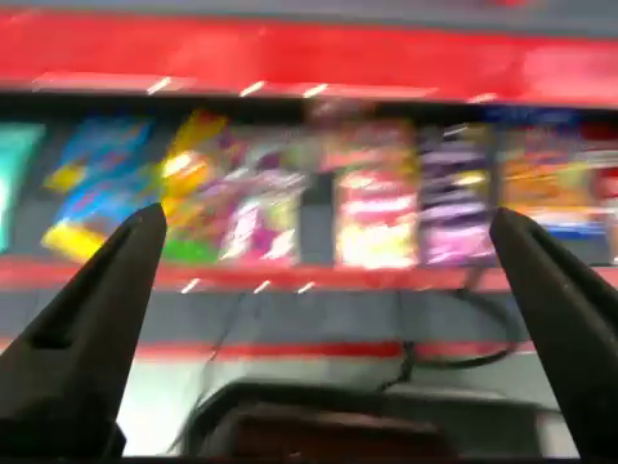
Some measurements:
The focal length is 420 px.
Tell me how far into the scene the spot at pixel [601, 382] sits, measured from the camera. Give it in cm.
8.3 cm
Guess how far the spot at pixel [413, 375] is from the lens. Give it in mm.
1039 mm
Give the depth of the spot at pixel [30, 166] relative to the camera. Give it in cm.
61.9 cm
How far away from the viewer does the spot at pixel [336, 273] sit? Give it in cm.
63.7 cm
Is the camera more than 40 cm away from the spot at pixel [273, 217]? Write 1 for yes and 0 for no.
1
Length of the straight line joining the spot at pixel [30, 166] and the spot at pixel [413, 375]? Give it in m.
0.904 m
